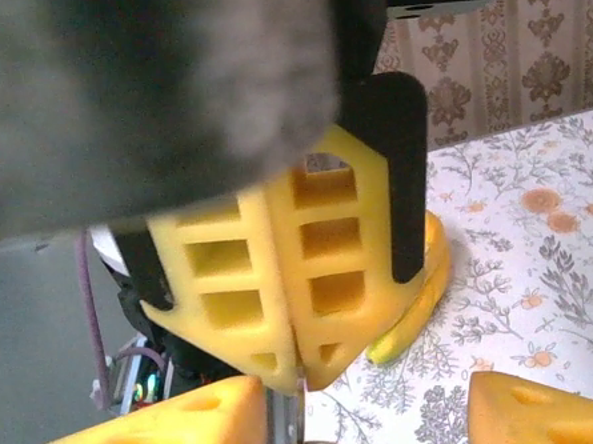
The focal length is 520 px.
If a hook dragged the banana located at (x=396, y=342) horizontally until it lined up with the picture's centre, would it move right or left? left
Bucketing x into two bins where bin 0 is the right half, which does the banana located at (x=396, y=342) fall in, column 1 or column 0? column 0
